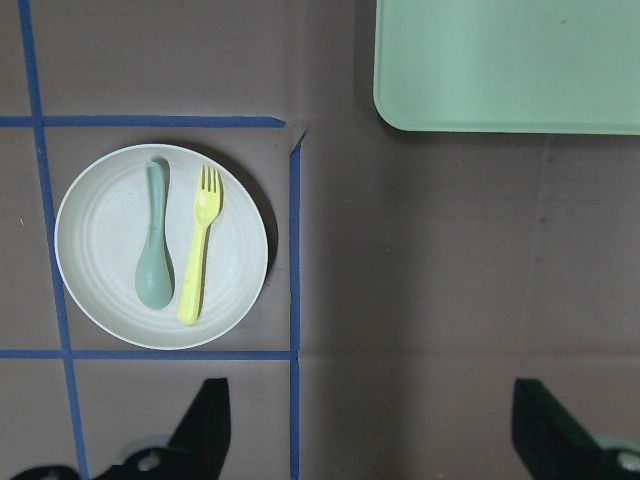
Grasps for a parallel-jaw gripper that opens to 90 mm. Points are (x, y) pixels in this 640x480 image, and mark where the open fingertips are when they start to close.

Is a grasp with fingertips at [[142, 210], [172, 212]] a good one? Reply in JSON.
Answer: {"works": true}

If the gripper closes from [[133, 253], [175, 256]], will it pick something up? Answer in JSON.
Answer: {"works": true}

